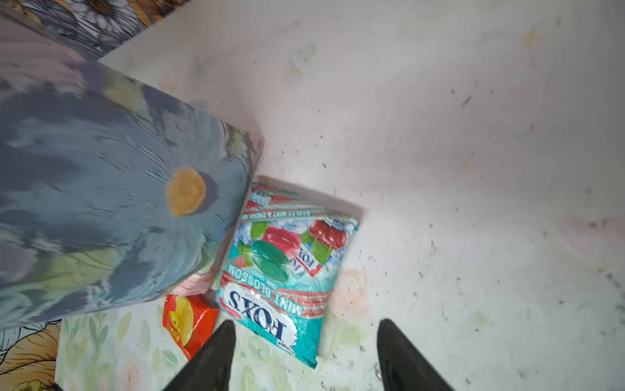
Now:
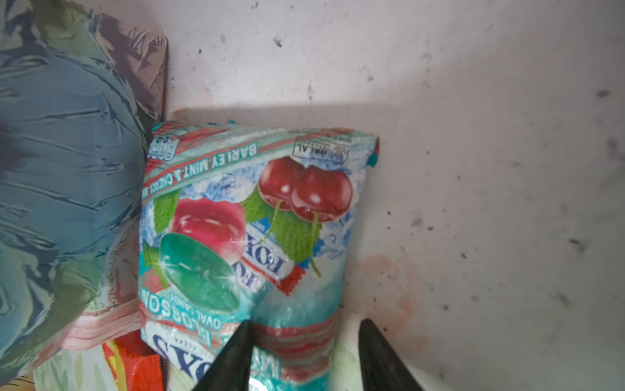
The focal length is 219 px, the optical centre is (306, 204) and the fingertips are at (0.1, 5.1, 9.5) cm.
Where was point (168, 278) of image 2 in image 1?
[253, 261]
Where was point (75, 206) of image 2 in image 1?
[219, 219]
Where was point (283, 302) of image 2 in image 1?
[309, 279]
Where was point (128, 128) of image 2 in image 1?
[242, 184]
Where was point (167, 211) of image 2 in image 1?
[260, 229]
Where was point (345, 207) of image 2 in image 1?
[342, 245]
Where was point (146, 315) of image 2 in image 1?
[230, 280]
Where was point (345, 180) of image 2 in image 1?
[344, 234]
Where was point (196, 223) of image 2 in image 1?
[276, 238]
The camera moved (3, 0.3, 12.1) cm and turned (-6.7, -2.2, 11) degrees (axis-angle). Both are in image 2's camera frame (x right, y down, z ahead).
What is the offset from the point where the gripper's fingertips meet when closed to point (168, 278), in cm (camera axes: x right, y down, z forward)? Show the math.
In image 1: (253, 261)
Lens distortion: small
With the camera's turn undone = (253, 261) rotated by (6.7, 2.2, -11) degrees = (272, 242)
Parallax in x = 272 - 168 = 104 px
Pixels from centre = 272 - 306 = -34 px
Depth = (focal length × move right - pixels from centre × move ahead) / parallax = (219 × 3 - (-34) × 12.1) / 104 = (657 - (-411.4)) / 104 = 1068.4 / 104 = 10.3 cm
Right of the camera ≈ -6.5 cm
Down from the camera ≈ 3.3 cm
Offset = (right, down, depth) - fingertips = (-6.5, 3.3, 10.3) - (0.1, 5.1, 9.5) = (-6.6, -1.8, 0.8) cm
Is that point where the fingertips would close? no
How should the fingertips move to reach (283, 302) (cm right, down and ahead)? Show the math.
In image 1: (309, 279)
Lens distortion: small, but non-square pixels can throw off triangulation
Depth by eye ≈ 8.6 cm
Right of the camera ≈ -0.9 cm
Down from the camera ≈ 3.6 cm
Offset = (right, down, depth) - fingertips = (-0.9, 3.6, 8.6) - (0.1, 5.1, 9.5) = (-1.0, -1.5, -0.9) cm
Is that point where the fingertips would close? maybe
